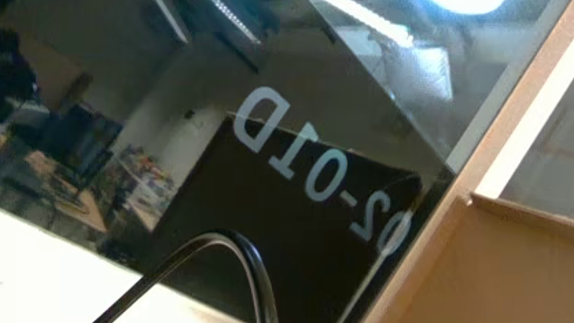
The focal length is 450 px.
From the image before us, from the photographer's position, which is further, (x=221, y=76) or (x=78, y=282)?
(x=221, y=76)

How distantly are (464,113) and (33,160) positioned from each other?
715 millimetres

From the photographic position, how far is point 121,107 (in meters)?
0.525

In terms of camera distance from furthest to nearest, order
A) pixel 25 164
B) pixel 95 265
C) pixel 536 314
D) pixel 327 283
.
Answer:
pixel 327 283, pixel 536 314, pixel 95 265, pixel 25 164

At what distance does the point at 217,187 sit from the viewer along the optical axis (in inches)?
24.11

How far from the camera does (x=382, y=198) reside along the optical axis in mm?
784

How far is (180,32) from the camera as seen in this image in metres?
0.541

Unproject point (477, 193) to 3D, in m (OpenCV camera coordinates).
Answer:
(0.339, 0.057, 0.799)

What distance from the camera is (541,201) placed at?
1.142m

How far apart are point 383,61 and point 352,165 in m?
0.171

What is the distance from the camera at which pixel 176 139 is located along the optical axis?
1.862 feet

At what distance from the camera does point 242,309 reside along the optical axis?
0.682m

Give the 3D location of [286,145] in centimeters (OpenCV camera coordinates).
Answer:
(-0.1, -2.3, 65.5)

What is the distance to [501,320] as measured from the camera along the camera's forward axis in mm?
667

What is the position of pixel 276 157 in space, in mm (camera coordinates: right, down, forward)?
(-15, -5, 651)

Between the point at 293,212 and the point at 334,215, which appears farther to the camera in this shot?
the point at 334,215

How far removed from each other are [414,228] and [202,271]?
16.75 inches

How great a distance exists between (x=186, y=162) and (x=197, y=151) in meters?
0.020

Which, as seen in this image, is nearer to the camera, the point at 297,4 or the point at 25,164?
the point at 25,164

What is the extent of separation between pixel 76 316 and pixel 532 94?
867 mm

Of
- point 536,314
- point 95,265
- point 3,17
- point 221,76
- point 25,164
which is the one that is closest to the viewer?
point 3,17

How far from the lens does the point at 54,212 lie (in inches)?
20.08

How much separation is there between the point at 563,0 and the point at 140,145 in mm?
869
